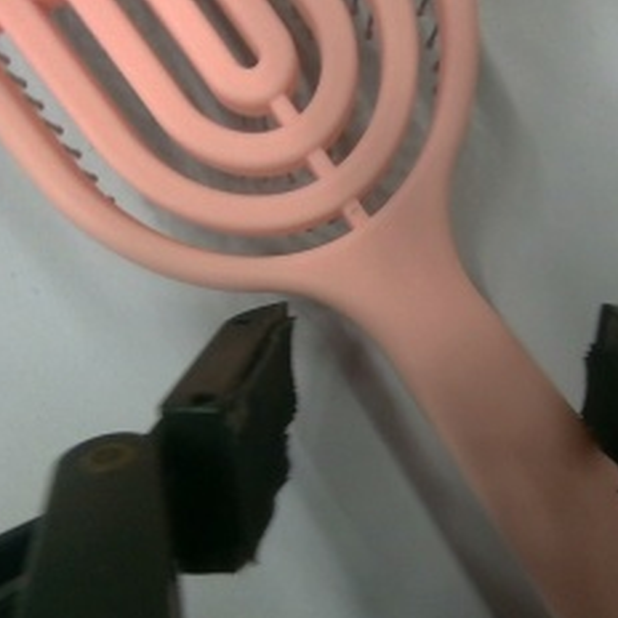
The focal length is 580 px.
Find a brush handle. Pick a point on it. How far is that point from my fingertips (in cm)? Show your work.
Where the fingertips would meet: pixel (428, 350), depth ≈ 11.2 cm
Brush handle: pixel (547, 483), depth ≈ 9.8 cm
Ahead = object depth - fingertip depth = 9.8 - 11.2 = -1.4 cm
Right of the fingertips ≈ 1.9 cm
Down from the fingertips ≈ 2.2 cm
Distance = √(ahead² + right² + down²) = √((-1.4)² + 1.9² + 2.2²) = 3.2 cm
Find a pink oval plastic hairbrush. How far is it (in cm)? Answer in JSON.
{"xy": [384, 273], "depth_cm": 9.7}
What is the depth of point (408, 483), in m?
0.12
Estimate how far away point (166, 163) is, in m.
0.10
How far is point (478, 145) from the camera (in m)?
0.12
